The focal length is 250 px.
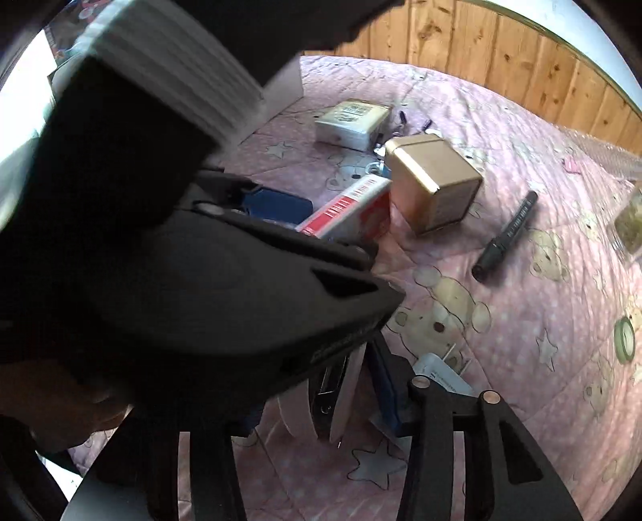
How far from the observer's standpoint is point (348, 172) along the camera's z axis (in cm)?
18.9

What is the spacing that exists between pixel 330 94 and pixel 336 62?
9.36 inches

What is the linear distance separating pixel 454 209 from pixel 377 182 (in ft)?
0.179

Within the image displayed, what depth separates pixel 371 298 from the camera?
0.062 m

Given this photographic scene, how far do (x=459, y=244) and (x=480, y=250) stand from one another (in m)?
0.018

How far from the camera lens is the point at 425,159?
0.420 ft

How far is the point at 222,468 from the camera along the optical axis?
4.2 centimetres

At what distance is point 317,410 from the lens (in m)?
0.101

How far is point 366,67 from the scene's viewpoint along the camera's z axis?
0.369m

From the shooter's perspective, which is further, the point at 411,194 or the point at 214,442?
the point at 411,194

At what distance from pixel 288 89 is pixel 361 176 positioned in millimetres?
186

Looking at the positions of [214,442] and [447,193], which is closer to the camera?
[214,442]

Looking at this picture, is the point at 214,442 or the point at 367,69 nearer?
the point at 214,442

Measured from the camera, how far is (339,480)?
0.289ft

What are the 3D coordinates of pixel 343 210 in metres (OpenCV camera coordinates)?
(0.012, -0.031, 0.121)

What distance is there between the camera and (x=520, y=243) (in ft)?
0.477

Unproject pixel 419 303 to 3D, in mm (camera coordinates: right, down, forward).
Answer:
(56, 18, 132)

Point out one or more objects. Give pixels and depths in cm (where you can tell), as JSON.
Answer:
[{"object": "box", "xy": [349, 209], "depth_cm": 12.1}, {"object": "white plug", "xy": [441, 377]}, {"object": "pink stapler", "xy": [341, 388], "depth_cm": 10.0}]
